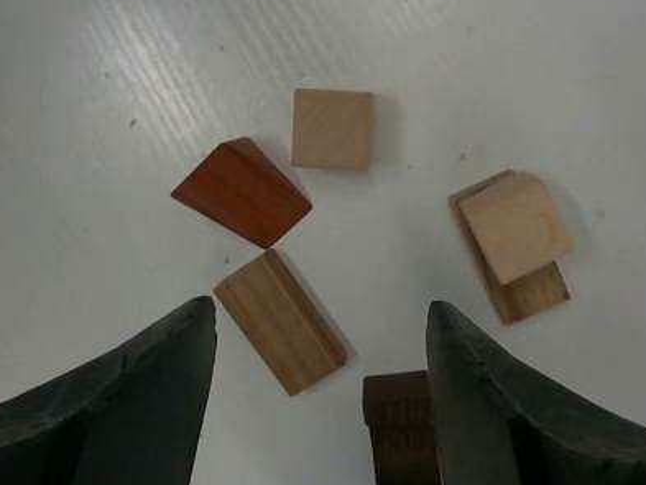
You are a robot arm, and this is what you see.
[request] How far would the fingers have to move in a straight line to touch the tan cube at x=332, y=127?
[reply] about 4.4 in
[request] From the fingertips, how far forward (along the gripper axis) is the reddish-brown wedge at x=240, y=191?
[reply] about 3.8 in
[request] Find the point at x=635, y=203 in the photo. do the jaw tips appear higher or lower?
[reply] lower
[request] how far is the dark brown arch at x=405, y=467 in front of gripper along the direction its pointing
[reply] about 0.9 in
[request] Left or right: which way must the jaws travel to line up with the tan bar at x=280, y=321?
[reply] left
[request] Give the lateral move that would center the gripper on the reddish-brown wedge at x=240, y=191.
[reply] left 1.4 in
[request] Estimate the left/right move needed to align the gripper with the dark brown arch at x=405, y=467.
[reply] right 1.3 in
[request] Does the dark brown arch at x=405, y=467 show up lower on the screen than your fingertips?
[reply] yes
